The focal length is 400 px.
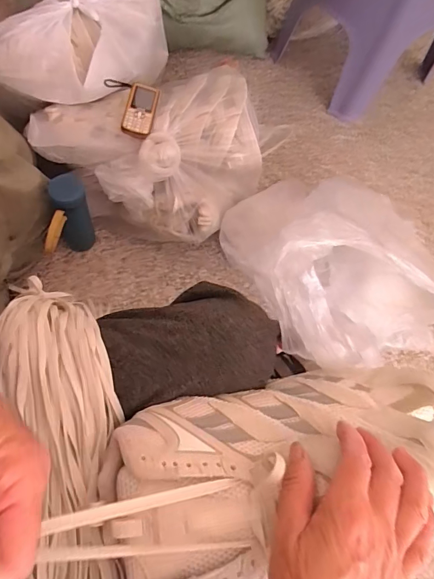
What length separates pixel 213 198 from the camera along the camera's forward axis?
818mm

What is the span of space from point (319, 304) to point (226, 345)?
0.325 feet

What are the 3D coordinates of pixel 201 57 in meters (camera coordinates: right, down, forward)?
(-0.045, -0.664, 1.070)

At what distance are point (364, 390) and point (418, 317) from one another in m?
0.161

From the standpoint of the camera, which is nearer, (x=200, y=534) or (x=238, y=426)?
(x=200, y=534)

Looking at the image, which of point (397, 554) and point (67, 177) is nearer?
point (397, 554)

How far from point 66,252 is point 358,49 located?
2.783ft

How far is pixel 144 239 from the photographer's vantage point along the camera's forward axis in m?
0.891

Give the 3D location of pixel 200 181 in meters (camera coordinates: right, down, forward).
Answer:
(-0.037, -0.223, 0.789)

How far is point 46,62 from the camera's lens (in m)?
0.657

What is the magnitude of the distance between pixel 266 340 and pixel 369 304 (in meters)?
0.274

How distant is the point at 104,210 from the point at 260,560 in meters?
0.731

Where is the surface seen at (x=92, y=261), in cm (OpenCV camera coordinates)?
(-28.2, -6.6, 86.9)

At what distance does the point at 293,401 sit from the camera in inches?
15.46

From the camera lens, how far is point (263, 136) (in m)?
0.964

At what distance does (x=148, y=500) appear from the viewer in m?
0.287

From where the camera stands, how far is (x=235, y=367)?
39.0 cm

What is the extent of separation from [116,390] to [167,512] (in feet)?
0.356

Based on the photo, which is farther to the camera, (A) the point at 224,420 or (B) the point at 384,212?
(B) the point at 384,212

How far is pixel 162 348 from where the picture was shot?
37.9 cm

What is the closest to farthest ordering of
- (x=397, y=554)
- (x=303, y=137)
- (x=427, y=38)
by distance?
(x=397, y=554), (x=303, y=137), (x=427, y=38)

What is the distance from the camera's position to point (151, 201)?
28.44 inches

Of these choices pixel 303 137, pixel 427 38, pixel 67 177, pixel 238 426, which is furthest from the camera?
pixel 427 38
